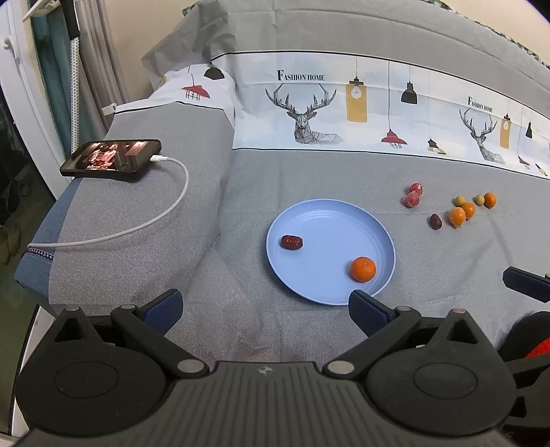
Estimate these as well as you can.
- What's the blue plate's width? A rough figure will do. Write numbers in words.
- eight inches
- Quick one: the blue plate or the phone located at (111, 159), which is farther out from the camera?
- the blue plate
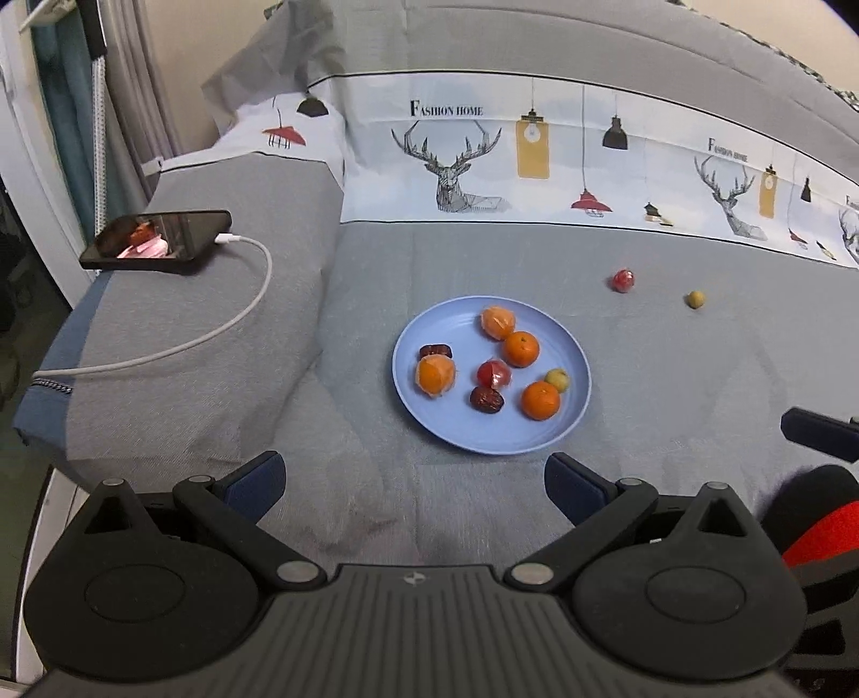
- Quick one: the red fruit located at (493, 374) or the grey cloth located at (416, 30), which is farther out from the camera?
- the grey cloth
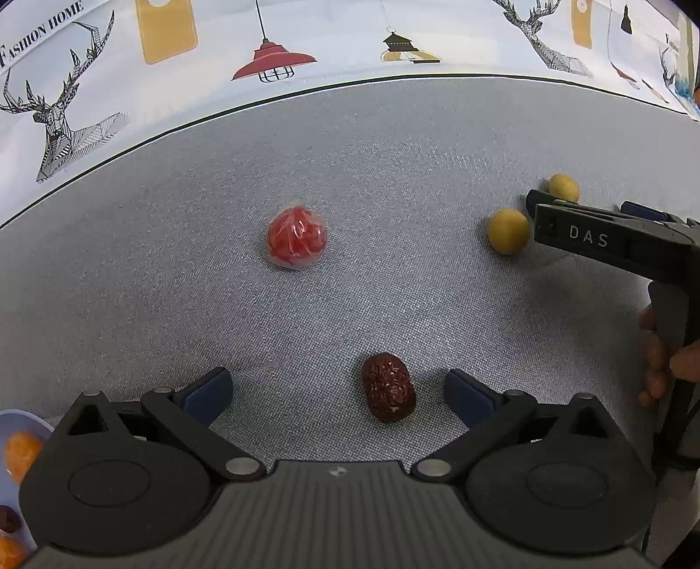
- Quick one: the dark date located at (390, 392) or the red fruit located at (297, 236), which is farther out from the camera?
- the red fruit
